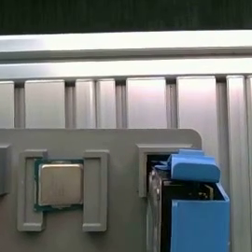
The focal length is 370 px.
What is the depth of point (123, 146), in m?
0.28
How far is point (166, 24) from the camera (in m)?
1.12
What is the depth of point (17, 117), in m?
0.28
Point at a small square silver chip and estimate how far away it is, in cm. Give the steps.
Position in the image: (60, 185)
Endpoints: (61, 162), (61, 207)
Size in the image = 207 − 162 = 45 px
Actual size ≈ 3.2 cm
Distance = focal length × actual size ÷ size in the image = 370 × 3.2 ÷ 45 = 26.3 cm
